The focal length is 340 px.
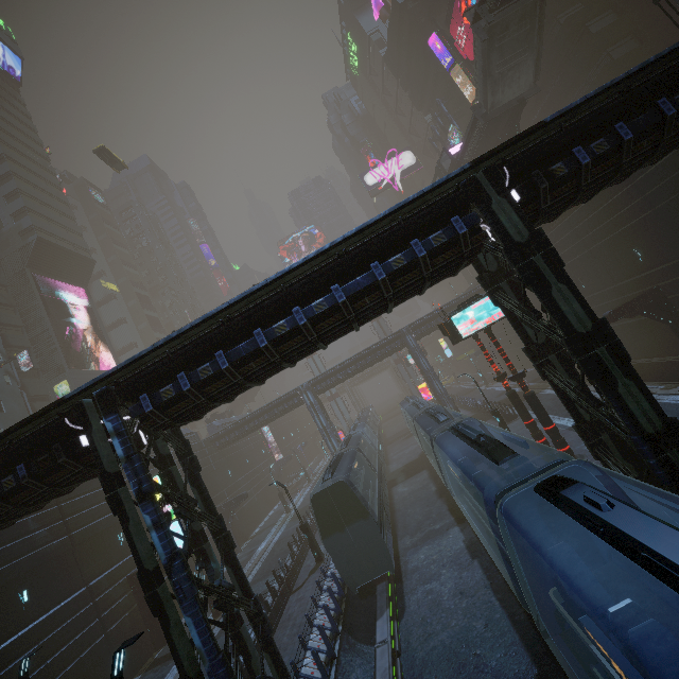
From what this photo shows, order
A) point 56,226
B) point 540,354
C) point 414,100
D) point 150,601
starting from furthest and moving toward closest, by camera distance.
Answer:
point 414,100 → point 56,226 → point 540,354 → point 150,601

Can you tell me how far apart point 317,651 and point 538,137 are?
19.1 m

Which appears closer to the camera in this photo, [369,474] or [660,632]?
[660,632]

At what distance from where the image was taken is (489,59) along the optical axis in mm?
26125

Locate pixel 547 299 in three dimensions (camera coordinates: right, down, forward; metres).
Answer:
(5.77, -1.10, 9.40)

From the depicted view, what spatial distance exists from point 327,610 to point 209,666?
5.99 meters

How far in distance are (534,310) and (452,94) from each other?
53.6 meters

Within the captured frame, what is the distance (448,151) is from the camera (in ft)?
122

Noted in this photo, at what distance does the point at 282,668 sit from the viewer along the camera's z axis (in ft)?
37.4

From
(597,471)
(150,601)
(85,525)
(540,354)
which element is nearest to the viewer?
(150,601)

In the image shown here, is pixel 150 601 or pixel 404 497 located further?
pixel 404 497

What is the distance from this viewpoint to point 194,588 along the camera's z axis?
31.5 feet

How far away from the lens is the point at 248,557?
30672mm

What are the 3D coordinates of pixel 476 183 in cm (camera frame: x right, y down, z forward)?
(405, -461, 1001)

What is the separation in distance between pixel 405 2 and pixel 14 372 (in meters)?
69.6

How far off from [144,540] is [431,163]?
82.5m

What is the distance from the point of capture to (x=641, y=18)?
92.2 feet

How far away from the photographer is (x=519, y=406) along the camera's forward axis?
64.2 ft

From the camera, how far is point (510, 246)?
9664 mm

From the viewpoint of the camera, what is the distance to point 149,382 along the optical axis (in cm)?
1030

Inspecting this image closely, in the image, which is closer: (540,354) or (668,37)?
(540,354)

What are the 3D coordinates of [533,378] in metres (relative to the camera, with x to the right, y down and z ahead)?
(22.08, 4.42, 38.72)

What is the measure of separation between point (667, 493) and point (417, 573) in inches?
451
